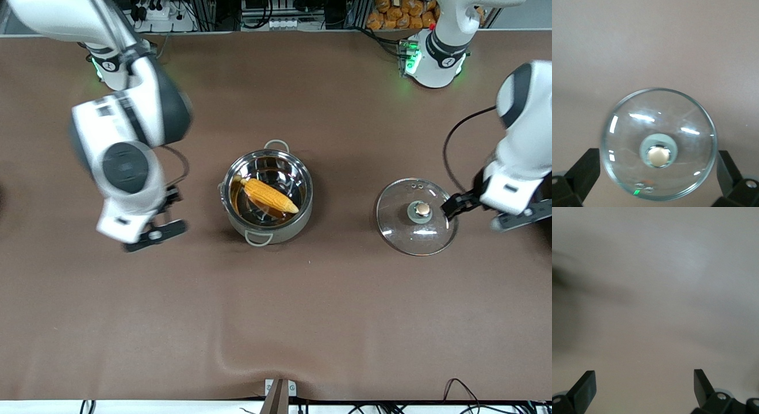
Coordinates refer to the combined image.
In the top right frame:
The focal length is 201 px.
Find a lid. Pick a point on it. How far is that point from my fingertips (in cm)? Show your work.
Where the fingertips would meet: pixel (658, 160), depth: about 16.4 cm
Lid: pixel (627, 135), depth: about 41.4 cm
Ahead = object depth - fingertip depth = 41.4 - 16.4 = 25.0 cm
Right of the fingertips: about -7.9 cm
Down from the fingertips: about 4.2 cm
Straight-line distance = sqrt(ahead^2 + right^2 + down^2) = sqrt(25.0^2 + (-7.9)^2 + 4.2^2) = 26.6 cm
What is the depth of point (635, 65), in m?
0.41
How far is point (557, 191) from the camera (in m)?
0.10
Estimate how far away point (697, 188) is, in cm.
42.4
